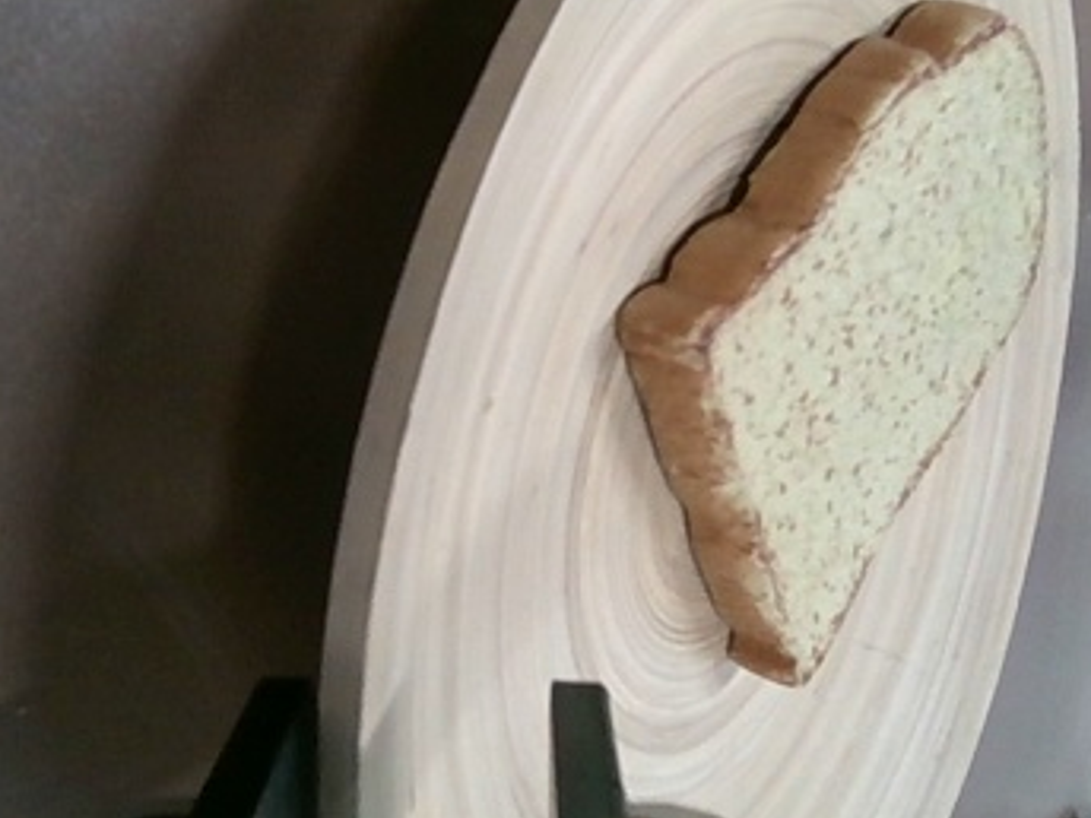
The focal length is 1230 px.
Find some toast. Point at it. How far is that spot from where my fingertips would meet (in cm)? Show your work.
Where the fingertips would meet: pixel (430, 798), depth ≈ 16.4 cm
Toast: pixel (876, 321), depth ≈ 26.5 cm
Ahead = object depth − fingertip depth = 26.5 − 16.4 = 10.1 cm
Right of the fingertips ≈ 9.0 cm
Down from the fingertips ≈ -6.5 cm
Distance = √(ahead² + right² + down²) = √(10.1² + 9.0² + (-6.5)²) = 15.0 cm
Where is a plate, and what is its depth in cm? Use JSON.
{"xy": [562, 356], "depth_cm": 20.6}
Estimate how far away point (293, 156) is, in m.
0.178
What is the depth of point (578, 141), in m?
0.184
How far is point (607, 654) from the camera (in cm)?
24.3
